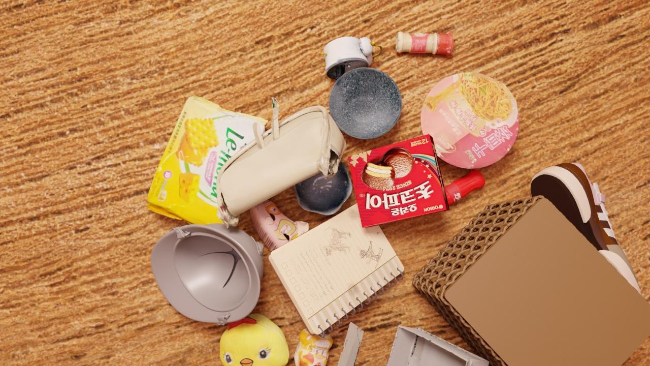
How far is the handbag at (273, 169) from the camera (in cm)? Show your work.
Edges: (217, 201), (343, 135)
Physical size ≈ 23.8 cm
Apparent size = √((343 − 217)² + (201 − 135)²) = 142 px
Focal length ≈ 470 px
Depth = focal length × physical size ÷ apparent size = 470 × 23.8 ÷ 142 = 78.8 cm
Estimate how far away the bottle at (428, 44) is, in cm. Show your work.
Edges: (395, 42), (453, 44)
Physical size ≈ 11.2 cm
Apparent size = √((453 − 395)² + (44 − 42)²) = 58 px
Depth = focal length × physical size ÷ apparent size = 470 × 11.2 ÷ 58 = 90.8 cm
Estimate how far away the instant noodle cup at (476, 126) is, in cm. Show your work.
Edges: (420, 119), (518, 119)
Physical size ≈ 18.6 cm
Apparent size = 518 − 420 = 98 px
Depth = focal length × physical size ÷ apparent size = 470 × 18.6 ÷ 98 = 89.2 cm
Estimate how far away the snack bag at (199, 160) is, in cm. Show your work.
Edges: (226, 109), (180, 220)
Physical size ≈ 22.6 cm
Apparent size = √((226 − 180)² + (220 − 109)²) = 120 px
Depth = focal length × physical size ÷ apparent size = 470 × 22.6 ÷ 120 = 88.5 cm
